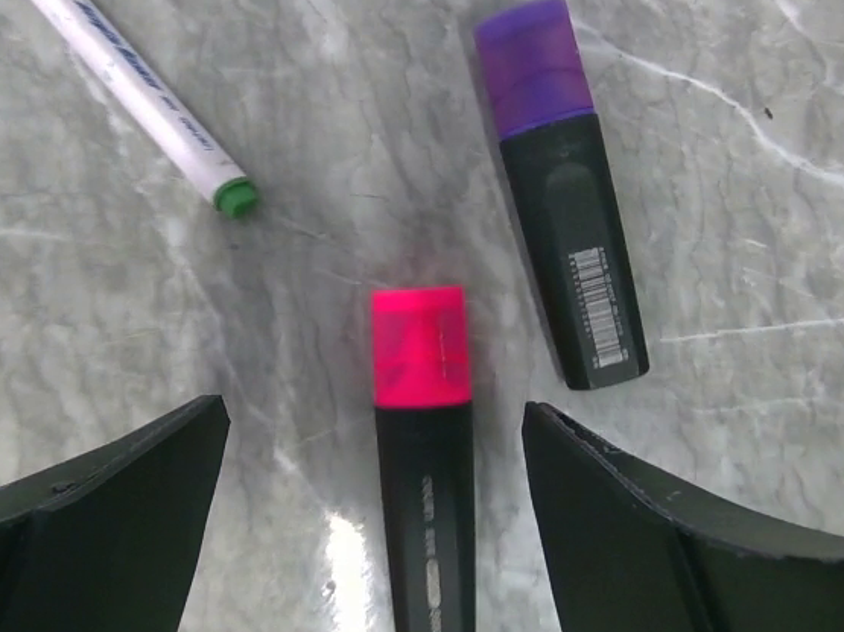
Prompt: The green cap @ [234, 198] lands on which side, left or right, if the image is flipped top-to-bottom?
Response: left

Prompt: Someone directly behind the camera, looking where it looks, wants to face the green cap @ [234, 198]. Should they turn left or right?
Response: left

